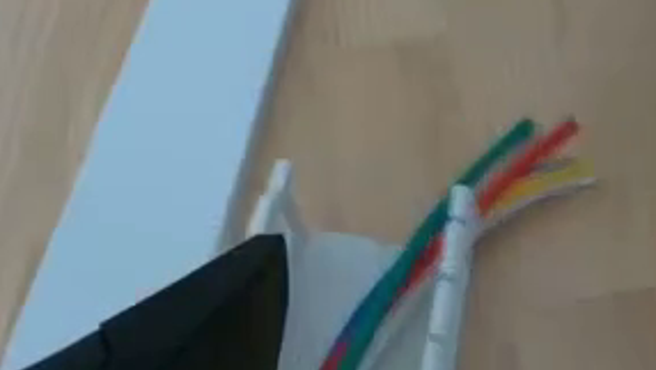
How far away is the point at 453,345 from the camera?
0.676 feet

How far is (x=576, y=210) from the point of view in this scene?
0.217m

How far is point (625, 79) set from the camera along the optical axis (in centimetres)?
23.4

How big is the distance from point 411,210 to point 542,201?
40 mm

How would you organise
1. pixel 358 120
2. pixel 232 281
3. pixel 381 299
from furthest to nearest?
pixel 358 120
pixel 381 299
pixel 232 281

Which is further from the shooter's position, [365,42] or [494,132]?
[365,42]

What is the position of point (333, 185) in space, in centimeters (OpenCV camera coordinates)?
(0.2, 0.0, 23.4)

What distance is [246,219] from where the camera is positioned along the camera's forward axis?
0.236 m

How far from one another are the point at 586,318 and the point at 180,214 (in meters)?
0.123

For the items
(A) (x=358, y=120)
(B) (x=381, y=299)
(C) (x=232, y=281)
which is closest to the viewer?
(C) (x=232, y=281)

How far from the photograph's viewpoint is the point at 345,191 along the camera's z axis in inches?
9.15

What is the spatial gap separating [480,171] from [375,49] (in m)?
0.059

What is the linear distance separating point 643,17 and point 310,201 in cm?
13.1

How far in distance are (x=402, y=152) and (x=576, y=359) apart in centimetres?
8.2

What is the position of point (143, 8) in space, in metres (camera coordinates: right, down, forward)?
(-0.066, -0.065, 0.279)

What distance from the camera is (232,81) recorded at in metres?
0.253

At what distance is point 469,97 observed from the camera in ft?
0.787

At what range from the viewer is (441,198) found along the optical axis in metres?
0.226

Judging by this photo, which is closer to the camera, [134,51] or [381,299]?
[381,299]

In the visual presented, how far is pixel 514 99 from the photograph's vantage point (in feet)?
0.778

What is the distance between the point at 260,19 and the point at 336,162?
2.44 inches

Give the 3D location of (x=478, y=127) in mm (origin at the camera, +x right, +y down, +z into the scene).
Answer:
(48, -18, 235)

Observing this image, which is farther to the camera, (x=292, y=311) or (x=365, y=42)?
(x=365, y=42)
